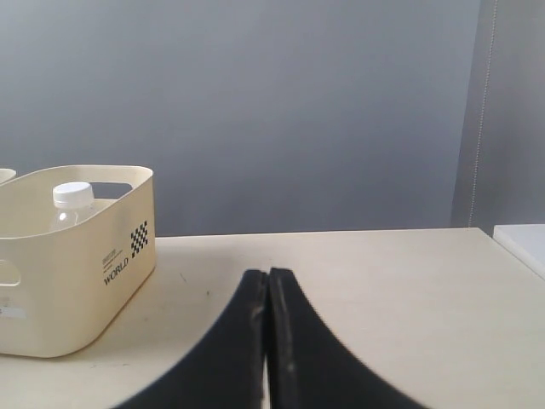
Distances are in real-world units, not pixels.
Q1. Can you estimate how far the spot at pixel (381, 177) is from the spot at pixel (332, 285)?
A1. 52.6 cm

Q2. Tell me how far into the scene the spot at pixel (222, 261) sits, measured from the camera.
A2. That's 63.8 cm.

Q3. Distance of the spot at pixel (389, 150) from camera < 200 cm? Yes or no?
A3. Yes

